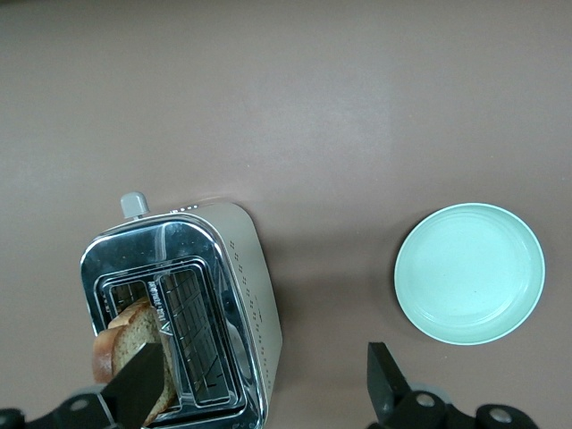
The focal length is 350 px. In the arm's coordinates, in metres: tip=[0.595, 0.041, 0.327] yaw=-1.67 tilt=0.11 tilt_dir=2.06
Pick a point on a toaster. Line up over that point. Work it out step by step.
Toaster: at (193, 258)
Spot straight below the gripper: (302, 227)
Error right in the image ~ -0.092 m
Error up in the image ~ 0.003 m
Image right, in the arm's axes = (cos(yaw), sin(yaw)) = (cos(-1.67), sin(-1.67)) = (-0.099, -0.995)
Image up, in the arm's axes = (-sin(yaw), cos(yaw)) = (0.995, -0.099)
Move = error right * image right + error up * image up = -0.092 * (-0.099, -0.995) + 0.003 * (0.995, -0.099) = (0.012, 0.091) m
Target = tip + move = (0.595, 0.041) + (0.012, 0.091) = (0.607, 0.132) m
Distance to move = sqrt(0.012**2 + 0.091**2) = 0.092 m
Lined up before the move (within 0.02 m)? 0.092 >= 0.02, so no
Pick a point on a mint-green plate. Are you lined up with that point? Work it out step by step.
Mint-green plate: at (469, 265)
Spot straight below the gripper: (302, 227)
Error right in the image ~ 0.235 m
Error up in the image ~ -0.056 m
Image right, in the arm's axes = (cos(yaw), sin(yaw)) = (cos(-1.67), sin(-1.67)) = (-0.099, -0.995)
Image up, in the arm's axes = (-sin(yaw), cos(yaw)) = (0.995, -0.099)
Move = error right * image right + error up * image up = 0.235 * (-0.099, -0.995) + (-0.056) * (0.995, -0.099) = (-0.079, -0.228) m
Target = tip + move = (0.595, 0.041) + (-0.079, -0.228) = (0.516, -0.187) m
Distance to move = sqrt((-0.079)**2 + (-0.228)**2) = 0.241 m
Lined up (within 0.02 m)? 0.241 >= 0.02, so no
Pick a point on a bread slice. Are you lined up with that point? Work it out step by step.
Bread slice: at (134, 328)
Spot straight below the gripper: (302, 227)
Error right in the image ~ -0.151 m
Error up in the image ~ -0.062 m
Image right, in the arm's axes = (cos(yaw), sin(yaw)) = (cos(-1.67), sin(-1.67)) = (-0.099, -0.995)
Image up, in the arm's axes = (-sin(yaw), cos(yaw)) = (0.995, -0.099)
Move = error right * image right + error up * image up = -0.151 * (-0.099, -0.995) + (-0.062) * (0.995, -0.099) = (-0.047, 0.156) m
Target = tip + move = (0.595, 0.041) + (-0.047, 0.156) = (0.548, 0.197) m
Distance to move = sqrt((-0.047)**2 + 0.156**2) = 0.163 m
Lined up (within 0.02 m)? 0.163 >= 0.02, so no
